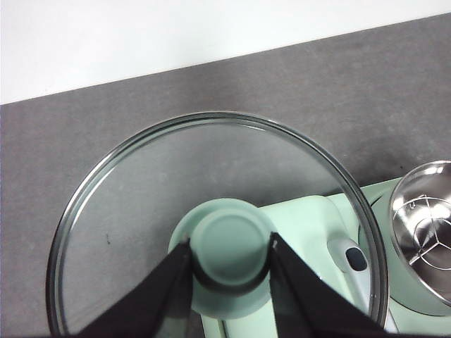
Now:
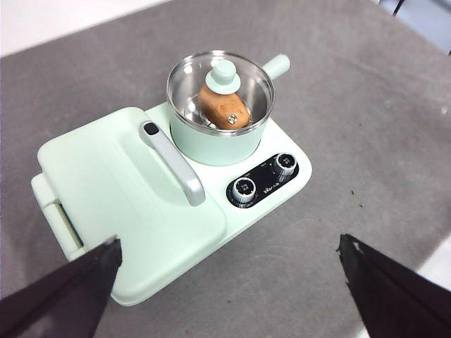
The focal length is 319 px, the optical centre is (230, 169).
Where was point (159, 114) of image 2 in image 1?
[351, 205]
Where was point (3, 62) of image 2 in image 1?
[184, 73]
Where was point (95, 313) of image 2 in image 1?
on the gripper
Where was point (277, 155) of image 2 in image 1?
out of view
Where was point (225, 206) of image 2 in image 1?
out of view
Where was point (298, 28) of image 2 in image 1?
out of view
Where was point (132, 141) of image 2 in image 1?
[317, 247]
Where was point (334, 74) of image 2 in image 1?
out of view
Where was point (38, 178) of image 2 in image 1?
hidden
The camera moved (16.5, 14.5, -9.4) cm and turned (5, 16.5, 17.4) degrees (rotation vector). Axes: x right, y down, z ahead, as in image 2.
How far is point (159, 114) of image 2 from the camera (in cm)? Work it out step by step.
In image 1: (351, 205)
Lens distortion: small
With the camera's turn undone = (351, 205) rotated by (-5, -16.5, -17.4) degrees = (265, 207)
Disparity in x = 265 - 159 = 106 px
Pixels from centre = 265 - 230 = 35 px
Depth = (focal length * move right - pixels from centre * move ahead) / disparity = (319 * 16.5 - 35 * (-9.4)) / 106 = (5263.5 - (-329)) / 106 = 5592.5 / 106 = 52.8 cm
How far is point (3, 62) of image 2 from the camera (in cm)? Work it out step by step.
In image 1: (184, 73)
Lens distortion: small
With the camera's turn undone = (184, 73) rotated by (-5, -16.5, -17.4) degrees = (61, 128)
Disparity in y = 128 - 62 = 66 px
Pixels from centre = 128 - 169 = -41 px
Depth = (focal length * move down - pixels from centre * move ahead) / disparity = (319 * 14.5 - (-41) * (-9.4)) / 66 = (4625.5 - 385.4) / 66 = 4240.1 / 66 = 64.2 cm
